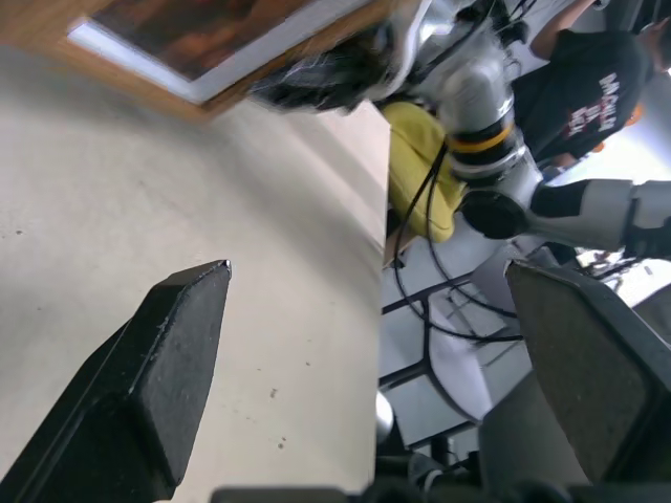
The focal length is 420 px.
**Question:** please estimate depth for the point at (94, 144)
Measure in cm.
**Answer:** 19.2

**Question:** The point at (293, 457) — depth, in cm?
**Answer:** 19.1

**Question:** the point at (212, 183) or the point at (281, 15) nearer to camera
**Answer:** point at (281, 15)

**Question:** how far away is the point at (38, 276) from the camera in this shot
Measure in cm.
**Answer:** 14.6

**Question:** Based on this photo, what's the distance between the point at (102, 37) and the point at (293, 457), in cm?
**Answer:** 20.5

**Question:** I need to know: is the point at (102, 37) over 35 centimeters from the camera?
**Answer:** No

